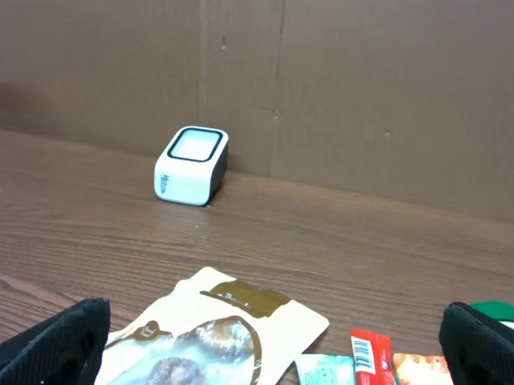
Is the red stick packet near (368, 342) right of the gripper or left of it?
That's right.

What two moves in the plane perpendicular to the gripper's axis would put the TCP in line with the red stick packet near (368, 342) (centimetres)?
You'd move 7.4 centimetres right and 15.6 centimetres down.

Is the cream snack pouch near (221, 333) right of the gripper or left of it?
That's left.

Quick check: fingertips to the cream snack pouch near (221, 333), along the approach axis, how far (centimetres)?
Approx. 13.7 centimetres.

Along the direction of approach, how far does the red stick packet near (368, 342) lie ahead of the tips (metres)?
0.131 metres in the pointing direction.

